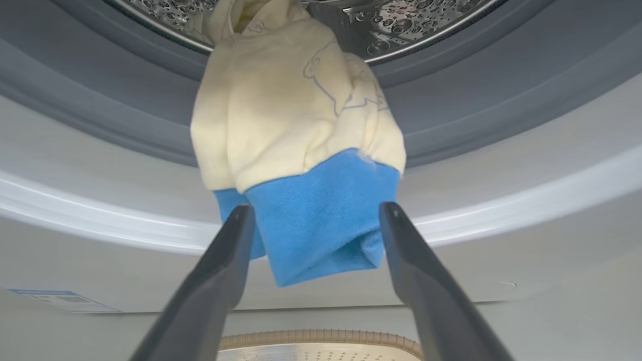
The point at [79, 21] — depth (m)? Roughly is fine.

0.15 metres, roughly.

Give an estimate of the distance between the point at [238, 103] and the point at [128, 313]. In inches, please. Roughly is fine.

Close to 16 inches.

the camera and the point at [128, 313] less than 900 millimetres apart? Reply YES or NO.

YES

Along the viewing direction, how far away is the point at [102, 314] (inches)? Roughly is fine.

It's 16 inches away.

